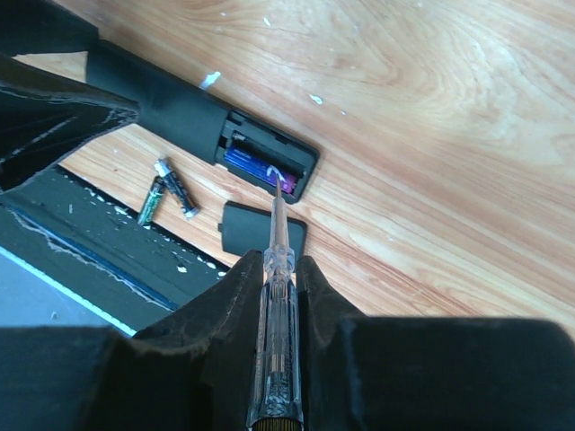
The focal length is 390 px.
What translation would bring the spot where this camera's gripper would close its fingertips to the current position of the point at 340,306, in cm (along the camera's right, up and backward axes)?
(1.6, -0.4, 5.9)

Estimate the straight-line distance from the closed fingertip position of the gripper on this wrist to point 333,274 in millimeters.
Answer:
110

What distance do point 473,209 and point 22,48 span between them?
0.850ft

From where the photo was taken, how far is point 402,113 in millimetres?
193

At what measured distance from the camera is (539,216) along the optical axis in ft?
0.632

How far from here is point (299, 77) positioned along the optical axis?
20.3 cm

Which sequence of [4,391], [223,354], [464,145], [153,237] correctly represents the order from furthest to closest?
[153,237] > [464,145] > [223,354] > [4,391]

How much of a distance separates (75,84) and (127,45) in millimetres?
68

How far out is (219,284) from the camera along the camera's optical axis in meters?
0.106

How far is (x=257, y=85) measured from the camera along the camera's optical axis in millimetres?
213

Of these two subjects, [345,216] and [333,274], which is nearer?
[345,216]

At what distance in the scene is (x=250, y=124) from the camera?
0.700 feet

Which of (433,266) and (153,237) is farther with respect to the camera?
(153,237)

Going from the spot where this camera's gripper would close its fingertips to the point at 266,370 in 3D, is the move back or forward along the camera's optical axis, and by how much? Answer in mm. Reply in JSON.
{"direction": "back", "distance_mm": 59}

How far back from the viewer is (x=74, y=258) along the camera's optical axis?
332mm

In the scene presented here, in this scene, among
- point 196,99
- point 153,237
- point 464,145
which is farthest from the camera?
point 153,237

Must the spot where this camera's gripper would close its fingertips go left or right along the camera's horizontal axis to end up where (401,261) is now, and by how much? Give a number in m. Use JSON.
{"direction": "right", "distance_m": 0.072}

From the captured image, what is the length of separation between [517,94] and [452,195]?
5.7cm

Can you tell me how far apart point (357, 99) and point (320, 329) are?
15.1 centimetres

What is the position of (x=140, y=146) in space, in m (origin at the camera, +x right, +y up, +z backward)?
(-0.098, 0.046, -0.260)

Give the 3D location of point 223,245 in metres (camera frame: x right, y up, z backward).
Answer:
(-0.044, -0.020, -0.265)

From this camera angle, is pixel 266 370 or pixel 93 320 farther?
pixel 93 320

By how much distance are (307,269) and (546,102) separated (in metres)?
0.140

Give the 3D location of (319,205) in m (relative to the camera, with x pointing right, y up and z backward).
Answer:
(0.019, 0.006, -0.233)

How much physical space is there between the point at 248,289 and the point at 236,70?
151 mm

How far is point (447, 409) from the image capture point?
29 mm

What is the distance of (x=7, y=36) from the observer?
0.200 metres
